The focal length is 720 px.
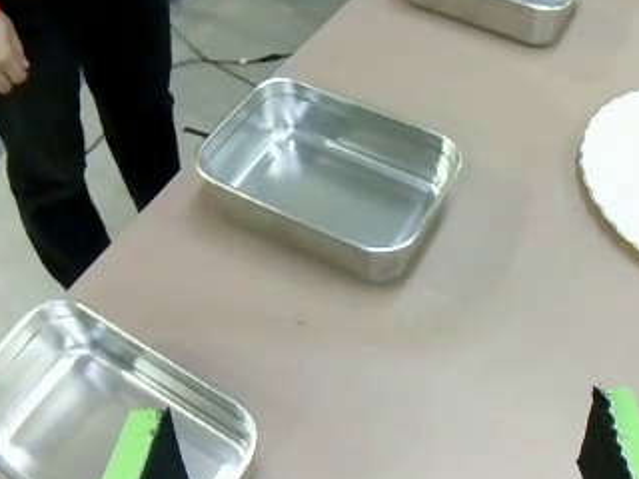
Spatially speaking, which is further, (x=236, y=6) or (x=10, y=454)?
(x=236, y=6)

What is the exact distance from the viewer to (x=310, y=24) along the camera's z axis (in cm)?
215.1

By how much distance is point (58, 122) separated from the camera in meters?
1.061

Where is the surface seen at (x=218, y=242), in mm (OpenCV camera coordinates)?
(-79, 2, 566)

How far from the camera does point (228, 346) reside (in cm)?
51.2

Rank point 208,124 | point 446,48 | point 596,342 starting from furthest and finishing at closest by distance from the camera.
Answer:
point 208,124, point 446,48, point 596,342

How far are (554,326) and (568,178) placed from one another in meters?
0.150

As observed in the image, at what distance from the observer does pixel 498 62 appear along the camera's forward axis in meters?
0.688

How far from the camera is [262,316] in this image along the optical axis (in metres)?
0.526

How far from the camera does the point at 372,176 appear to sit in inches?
23.69

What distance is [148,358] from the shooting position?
455 millimetres

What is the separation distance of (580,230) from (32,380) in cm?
43.5

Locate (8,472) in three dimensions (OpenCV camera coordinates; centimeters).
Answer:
(-21.1, 15.8, 44.4)

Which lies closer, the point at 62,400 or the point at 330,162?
the point at 62,400

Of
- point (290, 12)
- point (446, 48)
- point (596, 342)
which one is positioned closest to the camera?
point (596, 342)

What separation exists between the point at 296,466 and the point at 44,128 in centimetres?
78.8

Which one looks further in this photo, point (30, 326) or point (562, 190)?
point (562, 190)

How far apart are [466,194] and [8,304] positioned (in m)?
1.332

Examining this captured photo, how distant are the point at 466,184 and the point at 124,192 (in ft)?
4.401

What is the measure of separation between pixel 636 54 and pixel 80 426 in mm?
634

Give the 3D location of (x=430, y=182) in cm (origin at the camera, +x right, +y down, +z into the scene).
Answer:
(9.0, -4.6, 58.3)

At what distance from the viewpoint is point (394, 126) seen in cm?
57.5

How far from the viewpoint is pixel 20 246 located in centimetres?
169.8
